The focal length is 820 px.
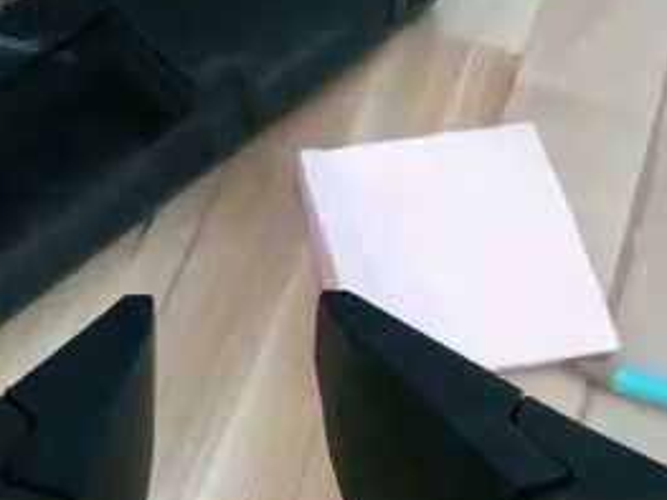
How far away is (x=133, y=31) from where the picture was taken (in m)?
0.247

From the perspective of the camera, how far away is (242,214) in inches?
10.52

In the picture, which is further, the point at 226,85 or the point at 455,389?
the point at 226,85

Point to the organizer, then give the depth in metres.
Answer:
(107,57), 0.263 metres

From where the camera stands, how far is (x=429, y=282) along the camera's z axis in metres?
0.247

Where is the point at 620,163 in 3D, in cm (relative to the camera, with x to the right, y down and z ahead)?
(8.7, -2.8, 27.8)

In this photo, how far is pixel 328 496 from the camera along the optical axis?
0.771 feet

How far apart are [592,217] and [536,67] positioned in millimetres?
56

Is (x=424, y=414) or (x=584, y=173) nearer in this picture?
(x=424, y=414)

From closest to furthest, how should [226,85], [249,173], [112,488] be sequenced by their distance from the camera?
[112,488]
[226,85]
[249,173]

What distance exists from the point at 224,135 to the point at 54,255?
66 mm

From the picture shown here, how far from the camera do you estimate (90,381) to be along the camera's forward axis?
0.249ft

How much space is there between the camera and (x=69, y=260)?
24.8 centimetres

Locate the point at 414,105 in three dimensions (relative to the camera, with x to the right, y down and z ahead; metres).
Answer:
(0.026, -0.049, 0.284)

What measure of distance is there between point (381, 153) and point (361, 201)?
0.019 metres

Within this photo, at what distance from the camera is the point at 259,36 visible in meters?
0.288

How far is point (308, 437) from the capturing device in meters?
0.241

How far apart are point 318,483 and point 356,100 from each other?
12.6 centimetres
